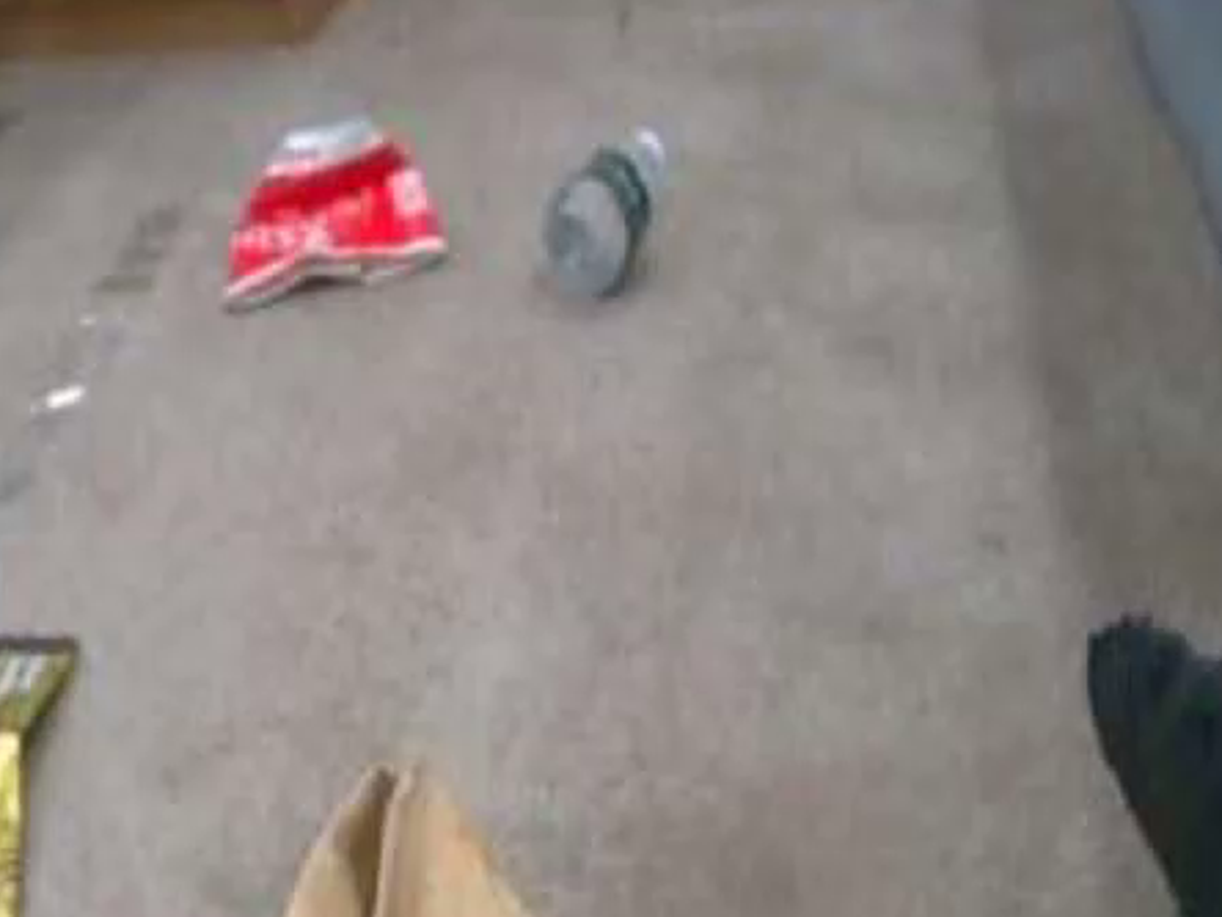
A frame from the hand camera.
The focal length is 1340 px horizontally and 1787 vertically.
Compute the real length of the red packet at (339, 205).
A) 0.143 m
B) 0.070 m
A) 0.143 m
